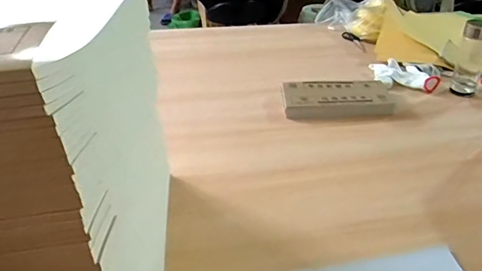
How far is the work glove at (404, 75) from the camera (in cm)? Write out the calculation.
Edge pixels: (368, 68), (440, 78)
Physical size: about 20.7 cm
Apparent size = sqrt((440 - 368)^2 + (78 - 68)^2) = 73 px
Focal length: about 410 px
Depth = focal length * physical size / apparent size = 410 * 20.7 / 73 = 116.3 cm
